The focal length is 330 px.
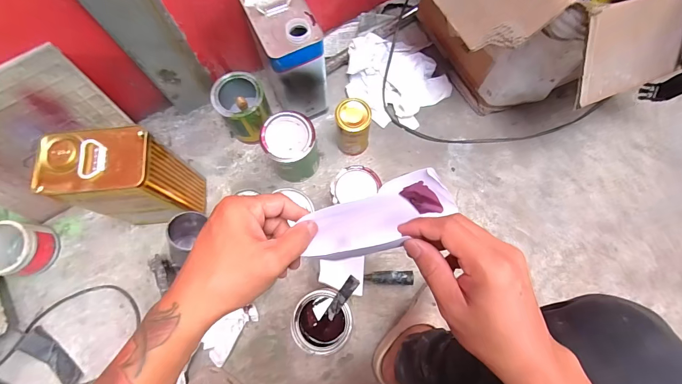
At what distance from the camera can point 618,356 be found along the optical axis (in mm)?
263

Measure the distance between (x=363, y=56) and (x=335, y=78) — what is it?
90 mm

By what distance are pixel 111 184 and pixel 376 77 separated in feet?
1.896

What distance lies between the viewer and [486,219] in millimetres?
727

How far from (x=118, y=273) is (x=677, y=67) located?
1133 millimetres

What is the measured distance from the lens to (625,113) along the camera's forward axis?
2.601 ft

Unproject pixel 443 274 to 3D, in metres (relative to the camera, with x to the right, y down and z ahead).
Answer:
(0.078, 0.063, 0.254)

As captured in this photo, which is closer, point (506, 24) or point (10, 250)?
point (506, 24)

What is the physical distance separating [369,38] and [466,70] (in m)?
0.237

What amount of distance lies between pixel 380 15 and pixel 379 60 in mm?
146

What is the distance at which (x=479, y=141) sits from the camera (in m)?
0.771

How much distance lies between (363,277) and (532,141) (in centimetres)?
50.3

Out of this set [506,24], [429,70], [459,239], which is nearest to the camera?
[459,239]

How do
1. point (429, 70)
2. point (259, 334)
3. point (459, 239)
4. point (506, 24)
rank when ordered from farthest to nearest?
point (429, 70) → point (259, 334) → point (506, 24) → point (459, 239)

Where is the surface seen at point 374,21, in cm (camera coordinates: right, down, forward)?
(8.3, -42.4, 83.3)

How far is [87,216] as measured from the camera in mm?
743

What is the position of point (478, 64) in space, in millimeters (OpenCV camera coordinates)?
(301, -279, 734)

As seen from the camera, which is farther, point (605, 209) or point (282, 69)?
point (605, 209)

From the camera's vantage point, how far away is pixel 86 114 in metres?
0.627

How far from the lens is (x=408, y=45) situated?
83.1 cm

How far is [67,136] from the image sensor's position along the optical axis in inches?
21.00

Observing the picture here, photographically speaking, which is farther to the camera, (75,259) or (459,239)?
(75,259)

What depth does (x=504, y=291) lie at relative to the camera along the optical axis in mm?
226
